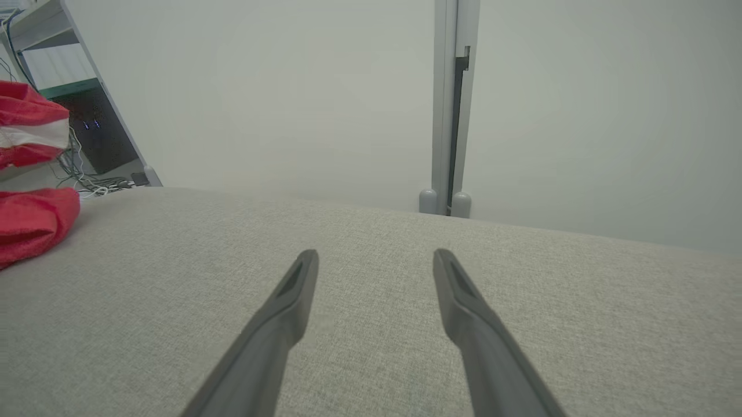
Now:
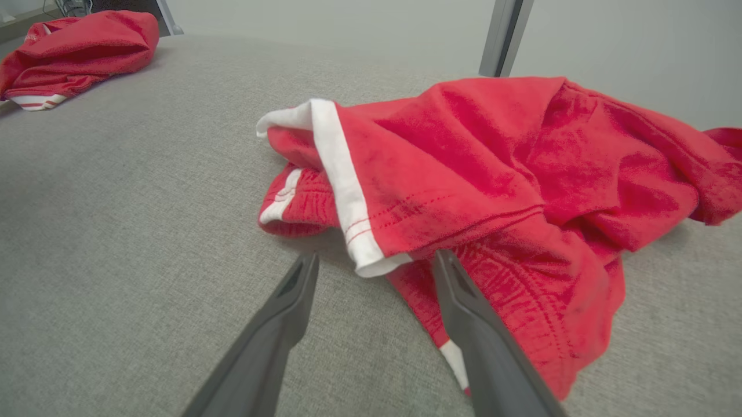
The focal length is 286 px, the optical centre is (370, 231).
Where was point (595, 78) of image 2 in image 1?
[548, 183]
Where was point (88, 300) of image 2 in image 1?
out of view
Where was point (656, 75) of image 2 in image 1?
[609, 175]
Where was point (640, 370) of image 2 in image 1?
out of view
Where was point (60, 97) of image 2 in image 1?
out of view
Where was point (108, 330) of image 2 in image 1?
out of view
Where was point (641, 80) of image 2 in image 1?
[595, 181]
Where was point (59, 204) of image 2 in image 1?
out of view
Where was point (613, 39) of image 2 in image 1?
[554, 148]
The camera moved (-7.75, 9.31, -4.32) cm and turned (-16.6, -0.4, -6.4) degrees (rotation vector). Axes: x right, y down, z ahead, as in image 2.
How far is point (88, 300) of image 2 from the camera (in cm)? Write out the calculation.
Same point in image 1: out of view, so can't triangulate
Depth by eye ≈ 16.0 cm
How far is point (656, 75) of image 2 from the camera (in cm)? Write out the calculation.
Same point in image 1: (609, 175)
Lens distortion: too large to triangulate
Depth by eye ≈ 47.7 cm
